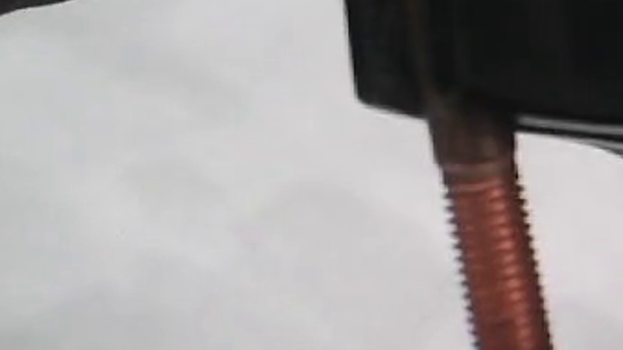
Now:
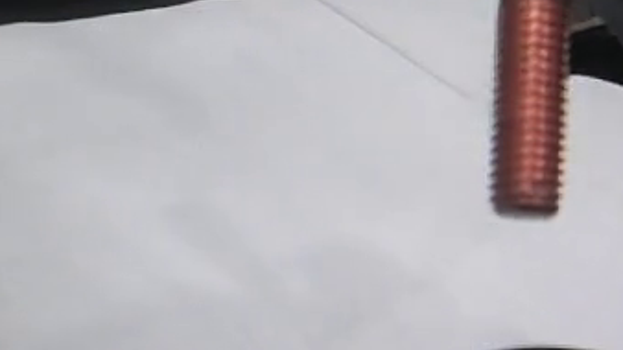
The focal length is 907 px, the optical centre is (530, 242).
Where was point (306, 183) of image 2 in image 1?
[344, 168]
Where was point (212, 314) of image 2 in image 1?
[271, 338]
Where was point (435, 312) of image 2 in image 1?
hidden
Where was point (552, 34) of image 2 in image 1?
moved
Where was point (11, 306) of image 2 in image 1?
out of view
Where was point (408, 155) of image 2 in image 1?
hidden
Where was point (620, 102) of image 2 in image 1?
out of view
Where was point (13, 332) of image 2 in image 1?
out of view
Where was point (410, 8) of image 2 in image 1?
out of view
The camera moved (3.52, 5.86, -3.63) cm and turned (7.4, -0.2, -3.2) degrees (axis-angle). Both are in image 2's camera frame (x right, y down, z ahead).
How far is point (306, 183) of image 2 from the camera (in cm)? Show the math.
In image 1: (344, 168)
Lens distortion: small
Corrected for the turn = (344, 168) rotated by (-7.4, 0.2, 3.2) degrees = (349, 275)
Parallax in y = 275 - 183 = 92 px
Pixels from centre = 275 - 242 = 33 px
Depth = (focal length * move down - pixels from centre * move ahead) / parallax = (907 * 5.86 - 33 * (-3.63)) / 92 = (5315.02 - (-119.79)) / 92 = 5434.81 / 92 = 59.1 cm
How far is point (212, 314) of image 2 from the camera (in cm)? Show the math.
In image 1: (271, 338)
Lens distortion: small
Corrected for the turn = (271, 338) rotated by (-7.4, 0.2, 3.2) degrees = (261, 444)
Parallax in y = 444 - 314 = 130 px
Pixels from centre = 444 - 242 = 202 px
Depth = (focal length * move down - pixels from centre * move ahead) / parallax = (907 * 5.86 - 202 * (-3.63)) / 130 = (5315.02 - (-733.26)) / 130 = 6048.28 / 130 = 46.5 cm
